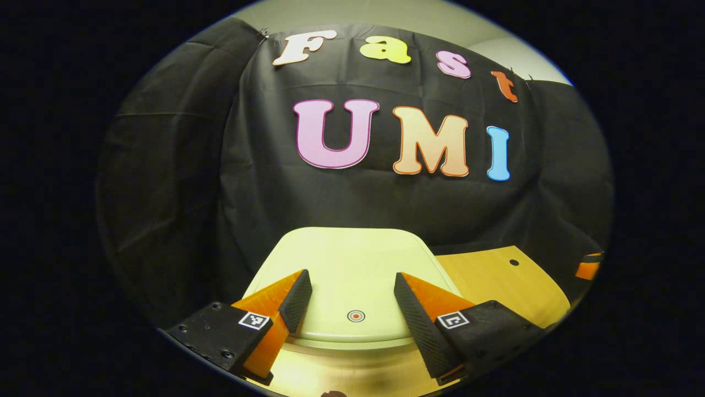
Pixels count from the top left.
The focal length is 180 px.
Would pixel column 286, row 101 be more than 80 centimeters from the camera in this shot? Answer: no
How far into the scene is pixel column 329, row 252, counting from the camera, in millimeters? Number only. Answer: 205
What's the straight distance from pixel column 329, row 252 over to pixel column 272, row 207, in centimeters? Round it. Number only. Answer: 54
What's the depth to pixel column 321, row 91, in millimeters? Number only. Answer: 498
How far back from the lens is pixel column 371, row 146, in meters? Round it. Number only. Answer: 0.56
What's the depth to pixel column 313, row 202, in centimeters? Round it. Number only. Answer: 63
